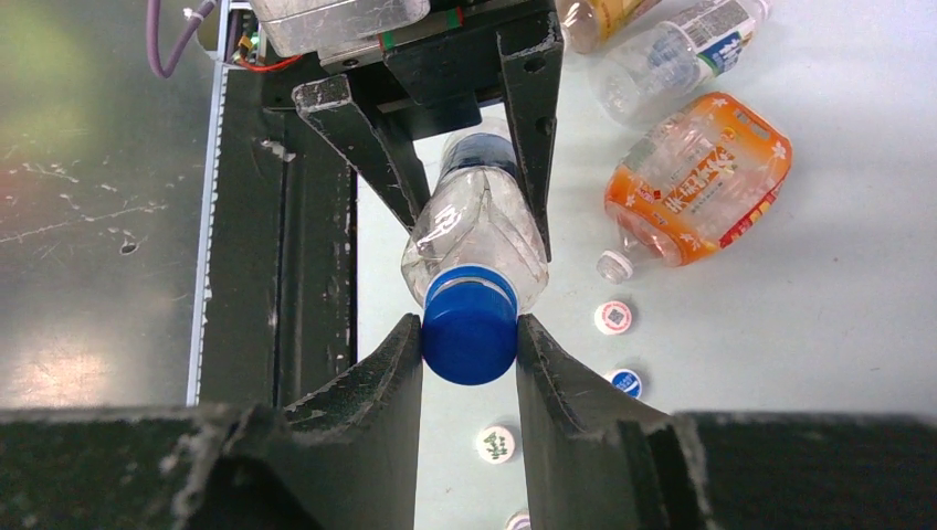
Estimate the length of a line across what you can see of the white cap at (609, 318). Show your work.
Physical size ~ 3.4 cm
Opposite edges: (593, 318), (632, 318)
Size in pixels = 632 - 593 = 39 px
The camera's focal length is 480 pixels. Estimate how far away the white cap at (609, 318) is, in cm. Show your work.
Depth = focal length * physical size / size in pixels = 480 * 3.4 / 39 = 41.8 cm
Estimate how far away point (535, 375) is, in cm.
10.3
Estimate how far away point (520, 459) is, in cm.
38.8
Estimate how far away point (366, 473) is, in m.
0.07
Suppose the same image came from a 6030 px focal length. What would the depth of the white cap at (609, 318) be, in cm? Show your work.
Depth = focal length * physical size / size in pixels = 6030 * 3.4 / 39 = 525.7 cm
